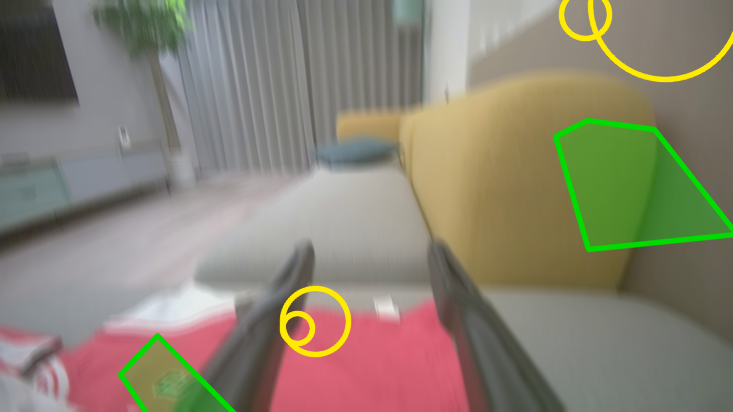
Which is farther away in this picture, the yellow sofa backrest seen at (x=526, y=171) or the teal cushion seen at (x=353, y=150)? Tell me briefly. My answer is the teal cushion.
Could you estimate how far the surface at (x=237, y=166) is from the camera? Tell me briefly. The depth is 3.8 m.
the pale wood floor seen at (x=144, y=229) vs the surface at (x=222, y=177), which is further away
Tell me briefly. The surface at (x=222, y=177) sits farther back.
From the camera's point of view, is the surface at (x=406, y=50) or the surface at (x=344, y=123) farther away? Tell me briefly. The surface at (x=406, y=50) sits farther back.
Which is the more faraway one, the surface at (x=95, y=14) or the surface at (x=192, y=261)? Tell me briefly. Looks like the surface at (x=95, y=14).
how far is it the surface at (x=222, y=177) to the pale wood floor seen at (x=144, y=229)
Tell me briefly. approx 1.8 m
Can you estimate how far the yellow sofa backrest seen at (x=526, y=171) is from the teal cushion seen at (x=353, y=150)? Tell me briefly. Somewhere around 1.3 m.
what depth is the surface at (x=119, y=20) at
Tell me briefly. The camera is 2.5 m from the surface at (x=119, y=20).
